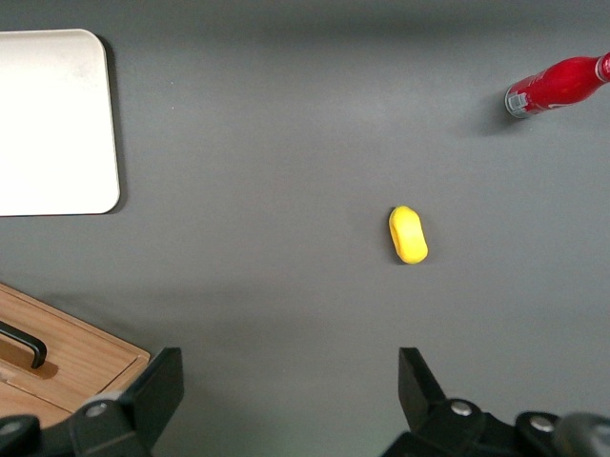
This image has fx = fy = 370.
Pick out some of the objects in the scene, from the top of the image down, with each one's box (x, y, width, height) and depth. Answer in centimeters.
- white tray: [0, 30, 119, 186], 55.1 cm
- red bottle: [505, 53, 105, 65], 39.7 cm
- yellow object: [389, 206, 39, 58], 50.1 cm
- wooden drawer box: [0, 285, 150, 142], 50.5 cm

